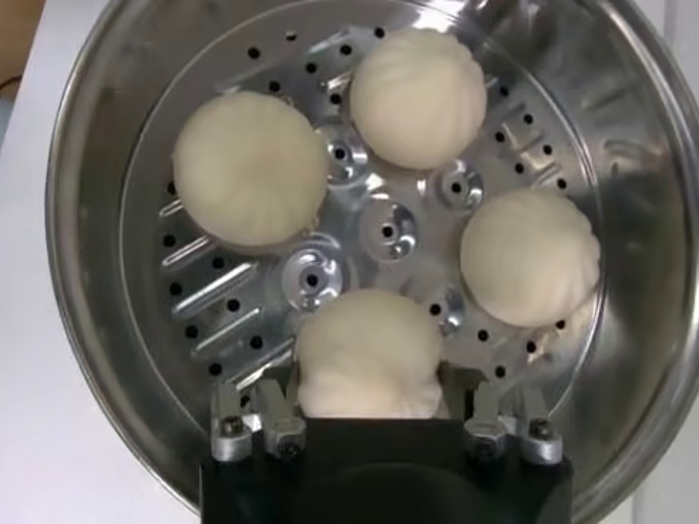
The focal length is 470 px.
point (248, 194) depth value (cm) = 21.7
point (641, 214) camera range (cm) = 24.3
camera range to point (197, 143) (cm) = 21.5
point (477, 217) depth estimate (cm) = 25.6
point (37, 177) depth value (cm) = 37.1
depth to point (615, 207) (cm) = 26.0
